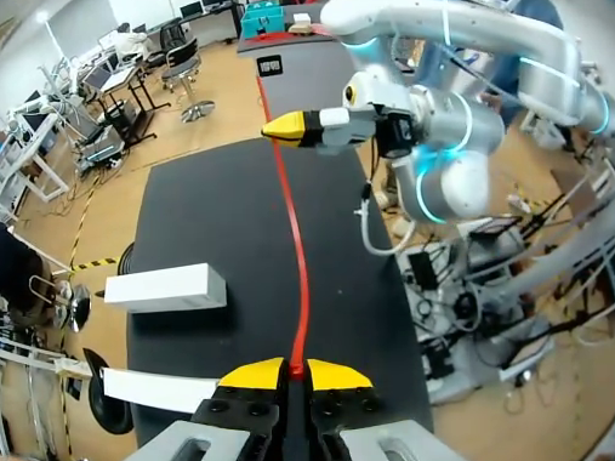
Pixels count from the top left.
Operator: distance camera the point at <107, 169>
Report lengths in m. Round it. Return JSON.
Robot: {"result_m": 2.03}
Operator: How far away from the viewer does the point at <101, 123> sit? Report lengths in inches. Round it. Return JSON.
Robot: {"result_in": 77}
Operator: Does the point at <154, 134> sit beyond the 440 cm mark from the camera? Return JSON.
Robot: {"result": false}
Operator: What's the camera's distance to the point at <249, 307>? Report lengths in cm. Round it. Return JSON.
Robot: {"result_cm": 53}
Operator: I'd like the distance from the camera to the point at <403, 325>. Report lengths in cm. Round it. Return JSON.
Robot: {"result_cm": 50}
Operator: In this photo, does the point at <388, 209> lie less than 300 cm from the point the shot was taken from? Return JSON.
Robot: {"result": true}
